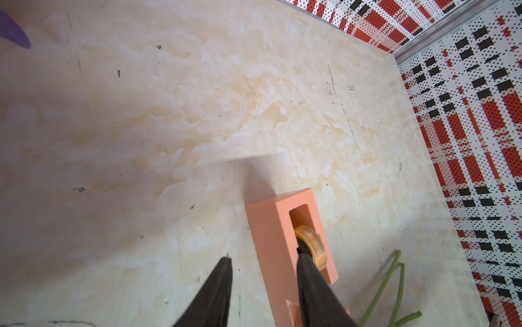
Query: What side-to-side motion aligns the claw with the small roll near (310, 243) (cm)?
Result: From here, 3.6 centimeters right.
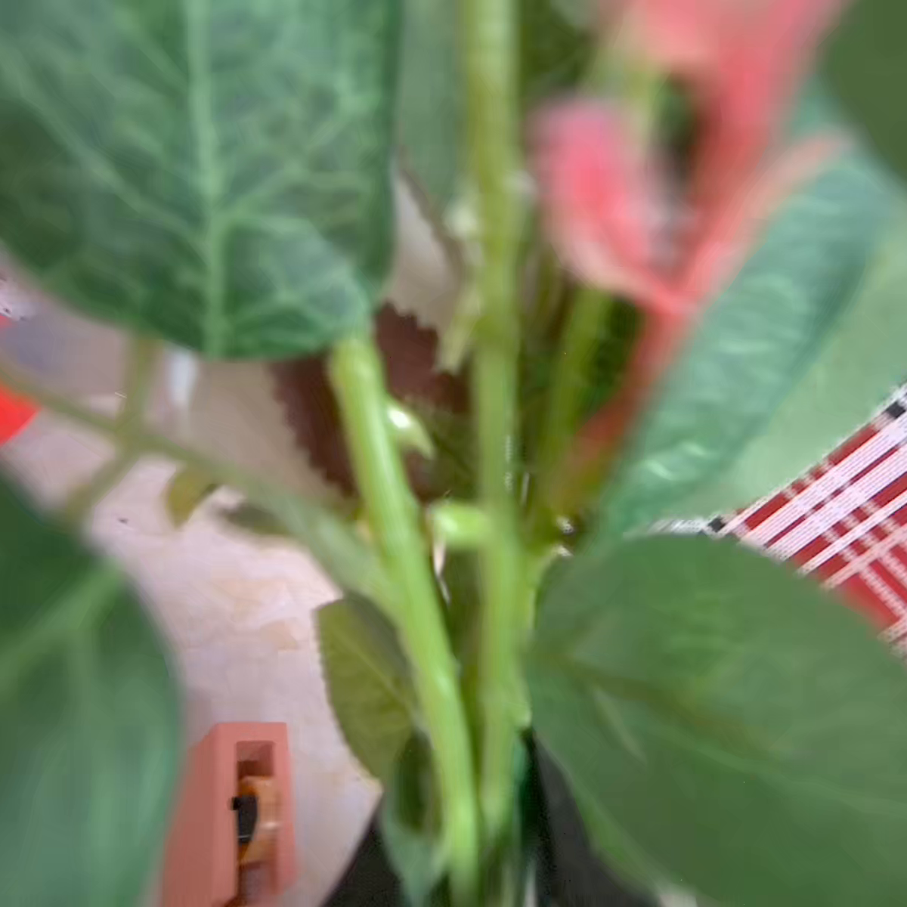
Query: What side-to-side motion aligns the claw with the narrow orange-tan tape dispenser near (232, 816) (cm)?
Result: From here, 12.9 centimeters left.
